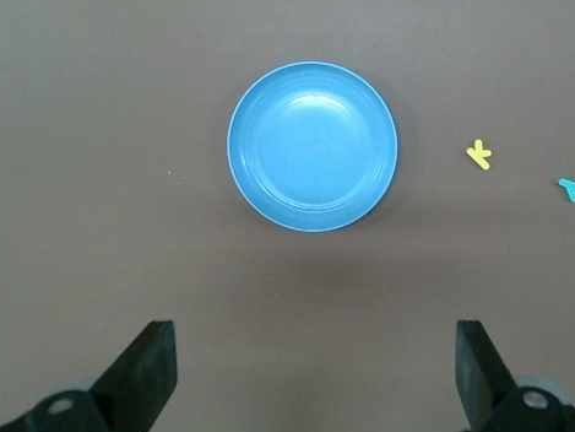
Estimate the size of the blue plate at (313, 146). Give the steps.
Actual size: about 19.7 cm
Edge pixels: (312, 61), (312, 231)
Apparent size = 231 - 61 = 170 px
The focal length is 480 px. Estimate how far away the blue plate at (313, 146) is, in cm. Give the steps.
Distance from the camera = focal length * actual size / apparent size = 480 * 19.7 / 170 = 55.6 cm
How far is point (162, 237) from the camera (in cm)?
59.5
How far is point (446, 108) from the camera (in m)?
0.561
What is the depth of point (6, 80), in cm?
58.2
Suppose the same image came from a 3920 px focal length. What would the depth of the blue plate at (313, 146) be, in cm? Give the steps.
Distance from the camera = focal length * actual size / apparent size = 3920 * 19.7 / 170 = 454.3 cm
